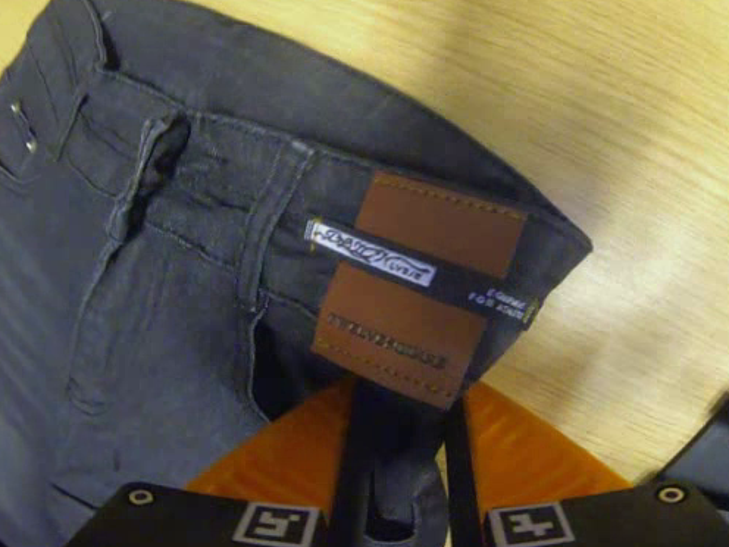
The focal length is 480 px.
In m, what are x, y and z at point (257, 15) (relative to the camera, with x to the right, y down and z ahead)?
(-0.046, -0.114, 0.158)

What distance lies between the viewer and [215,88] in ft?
0.48

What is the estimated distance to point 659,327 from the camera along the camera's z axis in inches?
4.79

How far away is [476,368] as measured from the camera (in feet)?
0.36

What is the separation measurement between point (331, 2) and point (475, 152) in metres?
0.09

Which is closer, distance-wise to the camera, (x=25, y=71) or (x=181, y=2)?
(x=181, y=2)

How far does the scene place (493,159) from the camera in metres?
0.13

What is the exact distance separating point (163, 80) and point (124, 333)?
0.11 metres

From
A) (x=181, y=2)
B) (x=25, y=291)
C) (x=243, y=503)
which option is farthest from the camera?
(x=25, y=291)

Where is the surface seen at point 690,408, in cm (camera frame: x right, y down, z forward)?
(10.1, 5.5, 12.0)

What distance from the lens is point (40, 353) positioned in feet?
0.61

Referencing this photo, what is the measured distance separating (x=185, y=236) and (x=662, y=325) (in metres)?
0.15

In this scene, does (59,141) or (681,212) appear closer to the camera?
(681,212)

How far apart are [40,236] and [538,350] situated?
210 millimetres

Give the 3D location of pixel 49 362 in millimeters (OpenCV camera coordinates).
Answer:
(-147, 55, 182)

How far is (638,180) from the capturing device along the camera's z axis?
4.71 inches

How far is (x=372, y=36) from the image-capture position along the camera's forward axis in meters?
0.14

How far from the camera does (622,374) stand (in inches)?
4.98

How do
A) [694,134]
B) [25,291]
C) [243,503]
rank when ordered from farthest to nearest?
[25,291] > [694,134] > [243,503]

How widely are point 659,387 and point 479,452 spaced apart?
0.07 metres

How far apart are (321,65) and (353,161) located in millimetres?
45

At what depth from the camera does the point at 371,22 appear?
14.3cm

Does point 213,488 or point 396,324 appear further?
point 396,324
